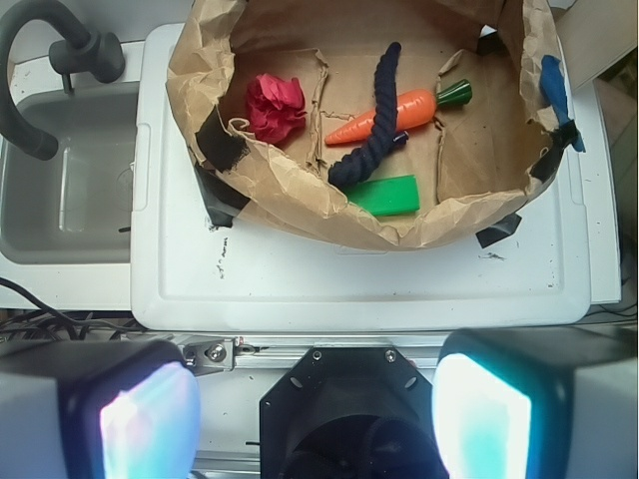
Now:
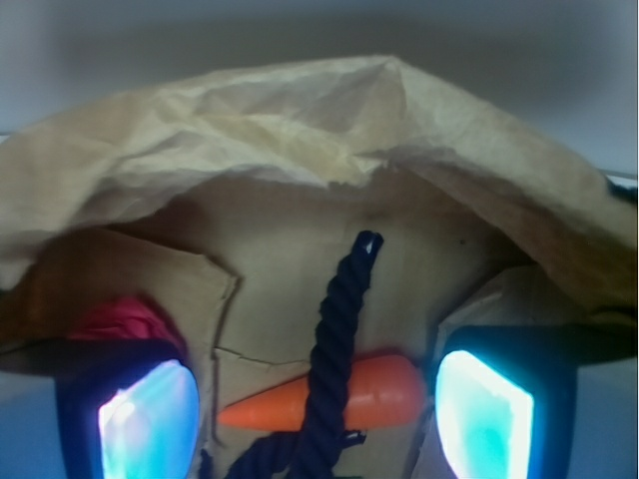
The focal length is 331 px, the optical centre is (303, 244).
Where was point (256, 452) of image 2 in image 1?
[347, 156]
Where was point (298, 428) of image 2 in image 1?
[370, 132]
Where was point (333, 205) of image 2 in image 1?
[374, 35]
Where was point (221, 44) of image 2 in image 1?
out of view
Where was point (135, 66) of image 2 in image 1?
out of view
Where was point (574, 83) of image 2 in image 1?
out of view
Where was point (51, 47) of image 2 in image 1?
out of view
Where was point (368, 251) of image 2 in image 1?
[395, 51]
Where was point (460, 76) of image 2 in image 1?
out of view
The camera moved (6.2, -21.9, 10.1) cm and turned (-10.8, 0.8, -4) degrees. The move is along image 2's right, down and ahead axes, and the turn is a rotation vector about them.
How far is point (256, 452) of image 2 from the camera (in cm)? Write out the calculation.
Same point in image 1: (347, 156)
Lens distortion: too large to triangulate
Depth by eye ≈ 15.3 cm
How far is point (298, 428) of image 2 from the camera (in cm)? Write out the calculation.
Same point in image 1: (370, 132)
Lens distortion: small
Corrected for the turn = (370, 132) rotated by (10.8, -0.8, 4) degrees = (381, 63)
Parallax in y = 63 - 428 = -365 px
Pixels from centre = 63 - 244 = -181 px
Depth = (focal length × move down - pixels from centre × move ahead) / parallax = (331 × (-21.9) - (-181) × 10.1) / (-365) = (-7248.9 - (-1828.1)) / (-365) = -5420.8 / (-365) = 14.9 cm
